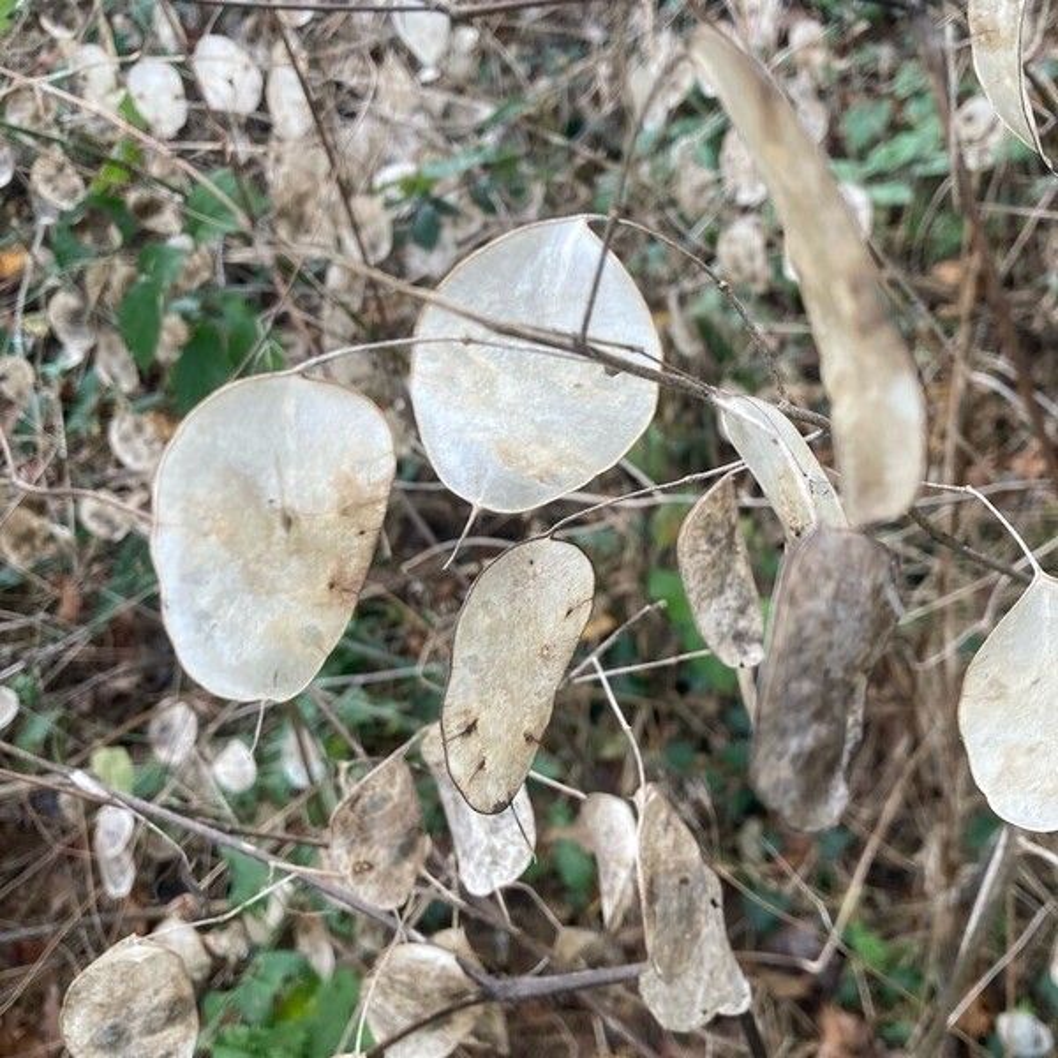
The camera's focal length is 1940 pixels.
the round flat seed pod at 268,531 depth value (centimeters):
23.9
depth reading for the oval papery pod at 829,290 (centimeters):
18.3
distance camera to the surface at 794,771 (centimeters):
21.9
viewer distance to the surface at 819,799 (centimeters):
22.5
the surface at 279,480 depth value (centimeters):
23.8
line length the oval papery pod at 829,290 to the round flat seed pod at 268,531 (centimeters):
8.6
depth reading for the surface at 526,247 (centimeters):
24.4
